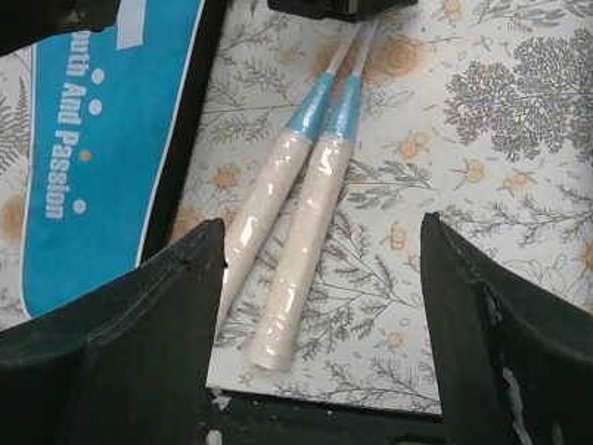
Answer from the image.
[request] Width of the white racket handle at pixel x=278, y=329 greater than 5 cm? Format: JSON
[reply] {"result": false}
[request] What would the white racket handle at pixel x=278, y=329 measure tip to tip (centimeters)? A rough figure will do. Format: JSON
[reply] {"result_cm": 16}
[request] How far into the scene is the blue cover, counting from the camera (centimeters)? A rough figure will do. Format: JSON
[reply] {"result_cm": 44}
